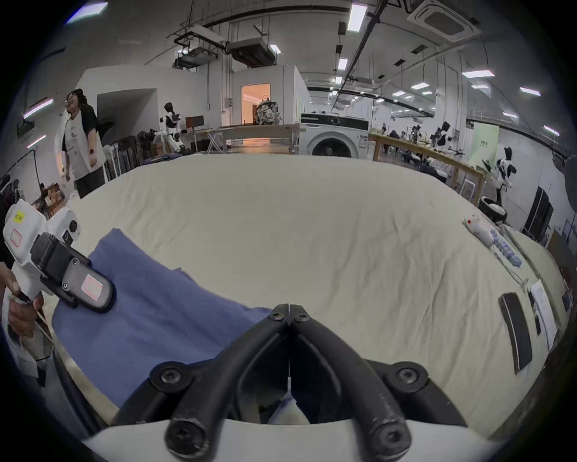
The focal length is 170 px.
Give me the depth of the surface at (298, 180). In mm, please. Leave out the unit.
495
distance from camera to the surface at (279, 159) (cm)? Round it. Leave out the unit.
76
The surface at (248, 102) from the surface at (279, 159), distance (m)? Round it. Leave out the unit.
6.50
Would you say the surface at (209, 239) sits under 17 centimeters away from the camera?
no
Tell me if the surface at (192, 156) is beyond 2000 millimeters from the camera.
no
